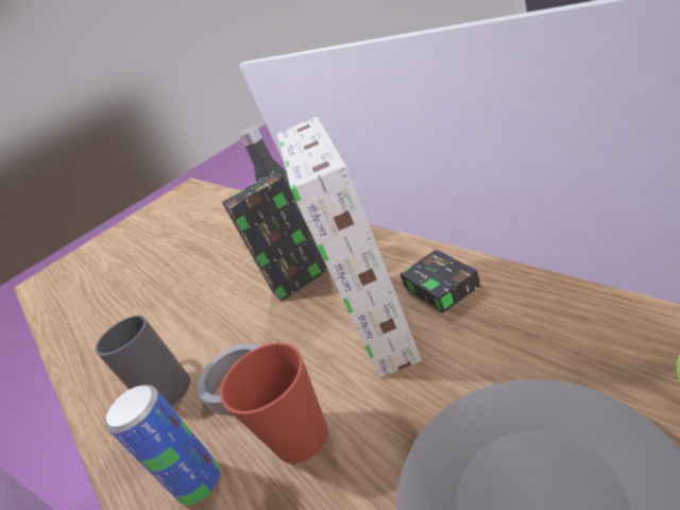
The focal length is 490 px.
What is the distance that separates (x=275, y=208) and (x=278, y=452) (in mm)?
337

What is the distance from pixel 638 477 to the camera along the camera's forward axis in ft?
1.21

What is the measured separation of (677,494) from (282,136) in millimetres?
486

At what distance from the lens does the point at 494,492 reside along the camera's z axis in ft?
1.32

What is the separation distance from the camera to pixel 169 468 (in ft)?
1.54

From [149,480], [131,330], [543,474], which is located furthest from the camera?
[131,330]

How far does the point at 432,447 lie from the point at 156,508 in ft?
1.00

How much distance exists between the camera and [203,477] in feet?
1.62

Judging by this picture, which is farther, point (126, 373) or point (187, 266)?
point (187, 266)

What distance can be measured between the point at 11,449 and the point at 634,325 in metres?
2.59

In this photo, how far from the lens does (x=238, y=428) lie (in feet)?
1.86

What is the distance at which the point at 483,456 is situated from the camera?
1.413 feet

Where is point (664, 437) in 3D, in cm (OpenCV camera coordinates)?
(25.3, 14.2, 37.8)

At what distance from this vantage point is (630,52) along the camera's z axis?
67.5 centimetres

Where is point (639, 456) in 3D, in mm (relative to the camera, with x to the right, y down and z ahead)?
(233, 157, 378)

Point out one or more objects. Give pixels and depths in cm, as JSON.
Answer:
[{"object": "mug", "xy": [142, 358], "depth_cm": 60.4}, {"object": "box", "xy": [440, 279], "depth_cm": 61.2}, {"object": "cup", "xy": [285, 417], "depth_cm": 45.1}]

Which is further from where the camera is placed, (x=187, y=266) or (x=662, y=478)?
(x=187, y=266)

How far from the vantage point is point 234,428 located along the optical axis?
1.872 ft
